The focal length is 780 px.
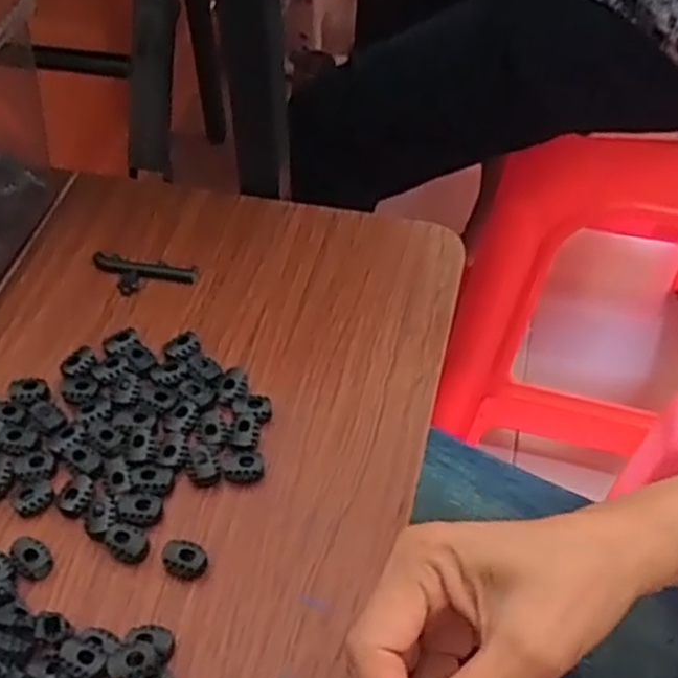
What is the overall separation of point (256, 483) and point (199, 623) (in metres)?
0.079

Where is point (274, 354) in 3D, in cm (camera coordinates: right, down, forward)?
(-3.9, 1.0, 47.1)

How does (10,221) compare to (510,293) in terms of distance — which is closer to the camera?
(10,221)

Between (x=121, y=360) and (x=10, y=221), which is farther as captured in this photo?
(x=10, y=221)

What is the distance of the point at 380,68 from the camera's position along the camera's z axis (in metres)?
0.769

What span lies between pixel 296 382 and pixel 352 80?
0.433 metres

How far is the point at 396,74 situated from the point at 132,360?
17.15 inches

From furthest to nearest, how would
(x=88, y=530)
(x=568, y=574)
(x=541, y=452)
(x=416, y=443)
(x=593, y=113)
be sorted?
1. (x=541, y=452)
2. (x=593, y=113)
3. (x=416, y=443)
4. (x=88, y=530)
5. (x=568, y=574)

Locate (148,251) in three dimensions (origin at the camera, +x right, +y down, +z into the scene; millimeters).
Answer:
(-127, -57, 521)

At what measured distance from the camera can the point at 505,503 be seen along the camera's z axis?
51.7 cm

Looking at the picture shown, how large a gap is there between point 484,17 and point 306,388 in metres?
0.380

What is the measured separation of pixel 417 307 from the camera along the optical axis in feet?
1.624

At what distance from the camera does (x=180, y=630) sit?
0.359 metres

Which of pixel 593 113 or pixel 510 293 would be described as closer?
pixel 593 113

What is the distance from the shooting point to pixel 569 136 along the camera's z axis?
0.693 meters

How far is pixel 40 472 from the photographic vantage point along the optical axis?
404mm

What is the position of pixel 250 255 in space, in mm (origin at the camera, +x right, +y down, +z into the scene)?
(-59, -54, 523)

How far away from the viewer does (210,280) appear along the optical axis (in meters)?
0.506

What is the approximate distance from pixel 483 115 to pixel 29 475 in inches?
19.88

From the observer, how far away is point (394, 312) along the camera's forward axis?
1.604 ft

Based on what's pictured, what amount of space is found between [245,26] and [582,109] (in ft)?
1.022

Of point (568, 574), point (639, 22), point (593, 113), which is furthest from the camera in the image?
point (593, 113)

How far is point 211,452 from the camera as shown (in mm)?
413
